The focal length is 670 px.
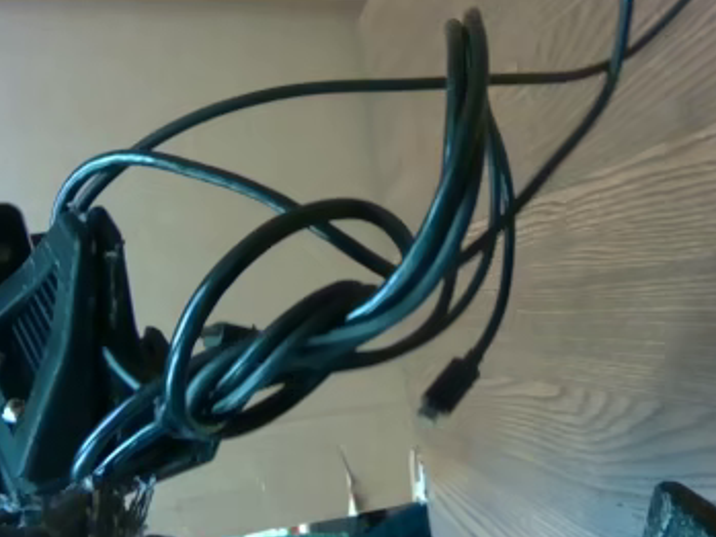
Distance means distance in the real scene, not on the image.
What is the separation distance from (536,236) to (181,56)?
66.4 cm

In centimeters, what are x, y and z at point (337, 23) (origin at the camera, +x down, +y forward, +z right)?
(-38.6, 105.2, -3.1)

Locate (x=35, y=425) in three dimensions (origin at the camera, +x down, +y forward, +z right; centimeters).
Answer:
(4.5, 19.5, -9.2)

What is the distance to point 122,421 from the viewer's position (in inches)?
7.81

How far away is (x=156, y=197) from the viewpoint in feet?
3.207

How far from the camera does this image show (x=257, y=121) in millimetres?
1013

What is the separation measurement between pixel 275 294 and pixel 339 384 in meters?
0.164

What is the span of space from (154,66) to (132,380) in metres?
0.885

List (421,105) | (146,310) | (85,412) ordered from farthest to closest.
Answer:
(146,310) → (421,105) → (85,412)

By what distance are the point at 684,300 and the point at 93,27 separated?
900 millimetres

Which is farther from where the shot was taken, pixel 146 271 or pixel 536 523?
pixel 146 271

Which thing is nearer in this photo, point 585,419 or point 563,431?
point 585,419

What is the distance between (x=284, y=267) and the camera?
3.279 feet

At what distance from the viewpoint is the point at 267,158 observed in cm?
101.1

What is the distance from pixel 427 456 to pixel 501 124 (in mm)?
531

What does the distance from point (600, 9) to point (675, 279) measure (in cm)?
19.2

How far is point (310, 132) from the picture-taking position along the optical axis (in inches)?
40.45

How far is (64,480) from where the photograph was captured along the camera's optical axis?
7.98 inches

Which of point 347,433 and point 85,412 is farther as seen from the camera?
point 347,433

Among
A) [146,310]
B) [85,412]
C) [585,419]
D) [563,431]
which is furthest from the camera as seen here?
[146,310]

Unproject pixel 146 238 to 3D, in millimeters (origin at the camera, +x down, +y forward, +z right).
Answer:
(-42, 969, -300)

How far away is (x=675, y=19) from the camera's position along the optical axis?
1.239 feet

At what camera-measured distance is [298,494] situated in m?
0.970
